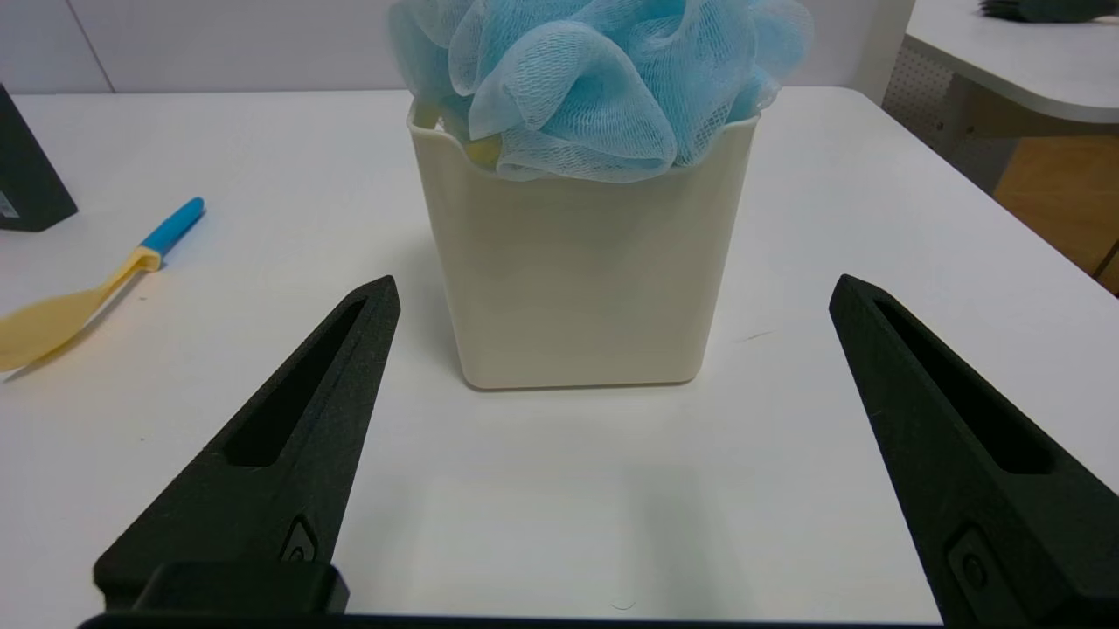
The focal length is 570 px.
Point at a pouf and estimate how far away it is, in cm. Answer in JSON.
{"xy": [594, 74], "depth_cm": 15.4}
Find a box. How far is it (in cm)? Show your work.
Position in the image: (582, 279)
Endpoints: (435, 243), (726, 258)
Span in pixels = √((726 − 435)² + (258 − 243)²) = 291 px
Real span ≈ 10.8 cm
Distance from the camera = focal length × real span ÷ span in pixels = 570 × 10.8 ÷ 291 = 21.2 cm
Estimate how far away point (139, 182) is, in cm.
44.3
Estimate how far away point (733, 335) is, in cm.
28.6
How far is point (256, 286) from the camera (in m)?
0.329
